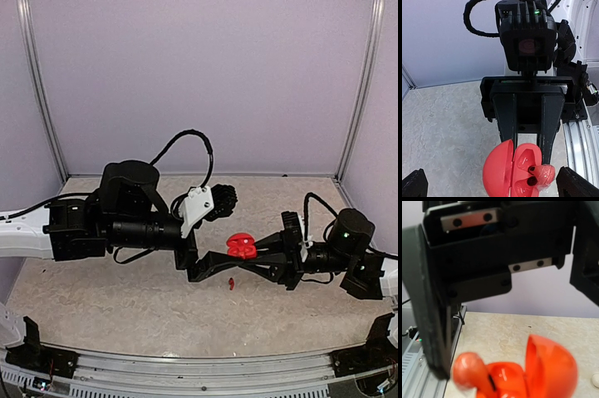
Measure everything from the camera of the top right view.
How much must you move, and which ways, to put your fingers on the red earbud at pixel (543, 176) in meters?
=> right 0.032; up 0.005; back 0.004
